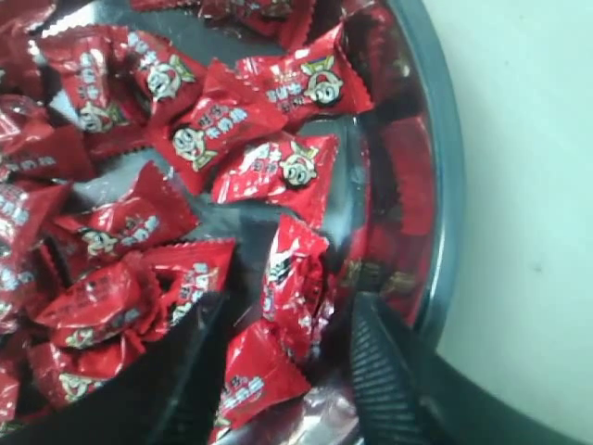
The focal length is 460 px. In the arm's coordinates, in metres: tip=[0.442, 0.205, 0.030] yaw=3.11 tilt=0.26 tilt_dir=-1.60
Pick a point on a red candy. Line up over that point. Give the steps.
Red candy: at (284, 171)
Going straight down, the gripper lands at: (291, 289)
Error right in the picture ≈ -0.003 m
Error up in the picture ≈ 0.040 m
Picture right, in the arm's axes = (cos(yaw), sin(yaw)) = (cos(3.11), sin(3.11)) = (-1.000, 0.032)
Picture up, in the arm's axes = (-sin(yaw), cos(yaw)) = (-0.032, -1.000)
Move = error right × picture right + error up × picture up = -0.003 × (-1.000, 0.032) + 0.040 × (-0.032, -1.000) = (0.002, -0.040) m
New position = tip + move = (0.442, 0.205) + (0.002, -0.040) = (0.444, 0.165) m
Length of the move = √(0.002² + (-0.040)²) = 0.040 m
Lined up already (within 0.02 m)? 0.040 ≥ 0.02, so no
